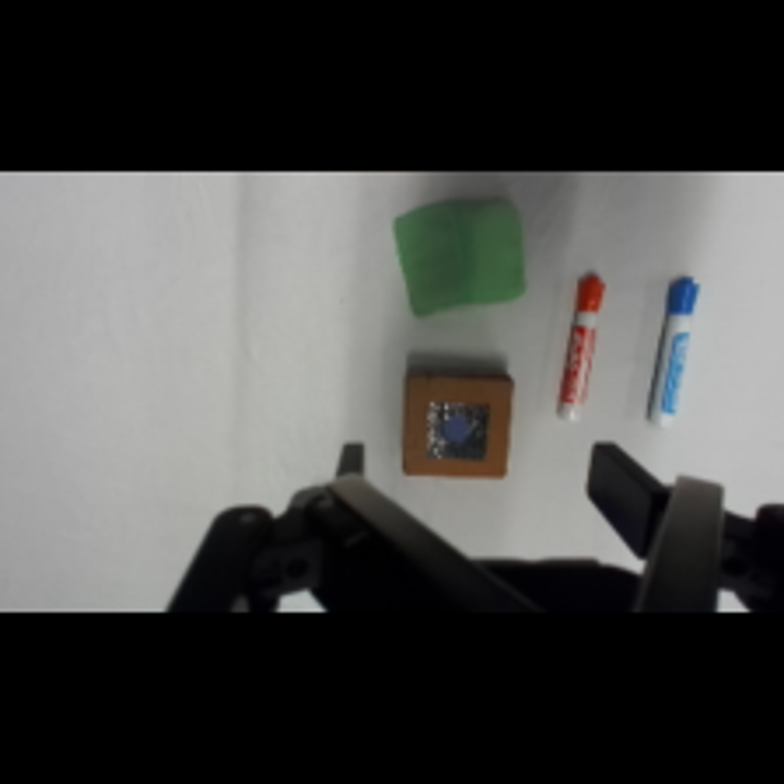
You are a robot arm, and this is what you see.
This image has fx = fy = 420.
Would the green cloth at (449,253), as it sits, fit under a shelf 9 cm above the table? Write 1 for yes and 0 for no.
1
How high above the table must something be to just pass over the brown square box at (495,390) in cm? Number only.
3.9
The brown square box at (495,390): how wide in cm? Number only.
9.1
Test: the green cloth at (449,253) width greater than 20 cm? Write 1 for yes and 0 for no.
0
